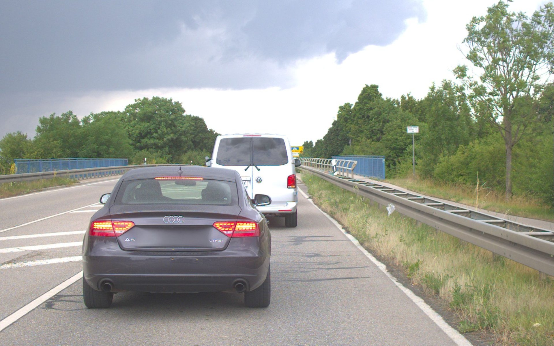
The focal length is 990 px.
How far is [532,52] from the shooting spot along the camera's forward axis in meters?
32.1

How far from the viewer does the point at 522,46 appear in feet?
104

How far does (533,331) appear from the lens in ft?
24.8

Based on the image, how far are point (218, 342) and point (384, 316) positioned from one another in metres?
1.97

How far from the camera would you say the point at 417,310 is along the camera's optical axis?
9812 mm

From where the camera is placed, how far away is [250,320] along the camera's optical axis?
30.2ft

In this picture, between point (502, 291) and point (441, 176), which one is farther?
point (441, 176)

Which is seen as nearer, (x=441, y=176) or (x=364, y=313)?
(x=364, y=313)

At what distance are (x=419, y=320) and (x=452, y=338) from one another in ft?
2.99

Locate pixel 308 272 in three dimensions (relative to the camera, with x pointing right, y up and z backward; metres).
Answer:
(0.44, -1.36, -13.08)

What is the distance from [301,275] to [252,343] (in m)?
4.75

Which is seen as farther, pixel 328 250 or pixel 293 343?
pixel 328 250

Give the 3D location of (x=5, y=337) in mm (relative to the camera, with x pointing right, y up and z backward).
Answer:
(-2268, -1401, -8302)

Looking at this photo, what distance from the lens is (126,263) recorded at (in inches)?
346

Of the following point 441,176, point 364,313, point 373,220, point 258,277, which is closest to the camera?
point 258,277

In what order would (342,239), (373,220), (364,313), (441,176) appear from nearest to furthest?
(364,313), (342,239), (373,220), (441,176)

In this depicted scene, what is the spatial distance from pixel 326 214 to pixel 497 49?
27.4 ft

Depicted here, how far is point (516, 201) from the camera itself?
2957 centimetres

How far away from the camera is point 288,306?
33.2 feet

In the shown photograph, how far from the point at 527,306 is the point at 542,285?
1.14 metres

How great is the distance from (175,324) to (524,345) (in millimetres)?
3302

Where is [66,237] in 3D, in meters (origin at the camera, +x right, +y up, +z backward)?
(-3.90, -1.26, -18.47)

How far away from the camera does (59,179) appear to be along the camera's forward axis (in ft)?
155
